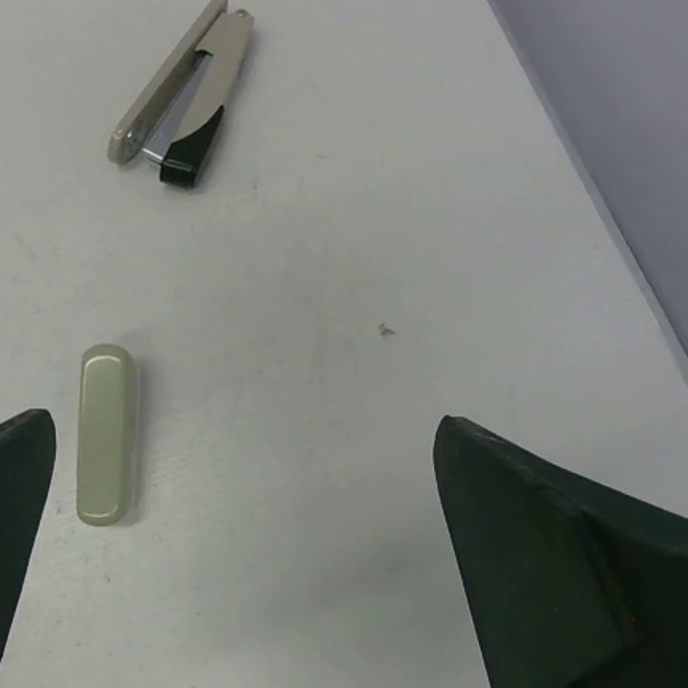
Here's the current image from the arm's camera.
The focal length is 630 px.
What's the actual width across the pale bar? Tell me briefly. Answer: Somewhere near 3.2 cm.
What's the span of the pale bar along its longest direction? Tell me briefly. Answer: Probably 10.3 cm.
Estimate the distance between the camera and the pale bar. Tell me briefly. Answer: The depth is 36.0 cm.
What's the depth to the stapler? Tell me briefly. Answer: It's 44.2 cm away.
